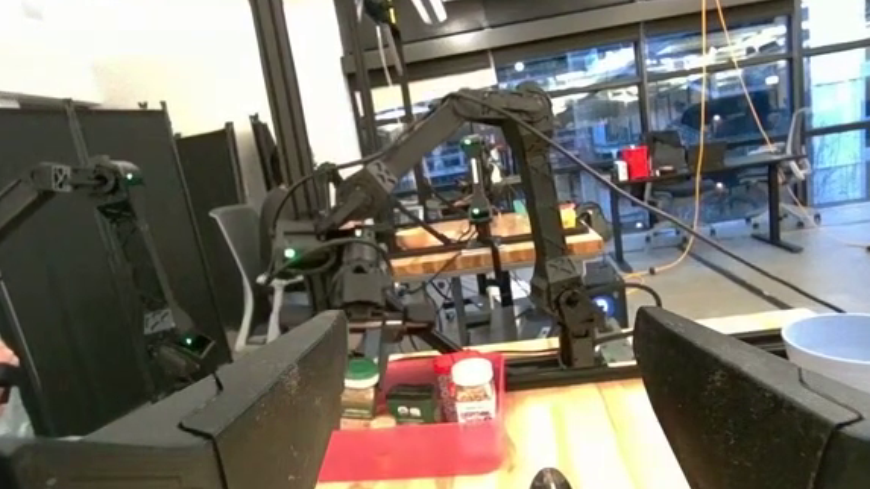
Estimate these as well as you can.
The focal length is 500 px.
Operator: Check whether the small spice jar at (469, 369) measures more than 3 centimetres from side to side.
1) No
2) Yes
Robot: 2) Yes
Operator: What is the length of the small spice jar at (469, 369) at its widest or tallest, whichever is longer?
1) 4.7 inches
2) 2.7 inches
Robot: 2) 2.7 inches
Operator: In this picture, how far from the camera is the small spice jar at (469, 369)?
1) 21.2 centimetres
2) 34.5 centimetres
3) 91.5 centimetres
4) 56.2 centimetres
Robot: 4) 56.2 centimetres
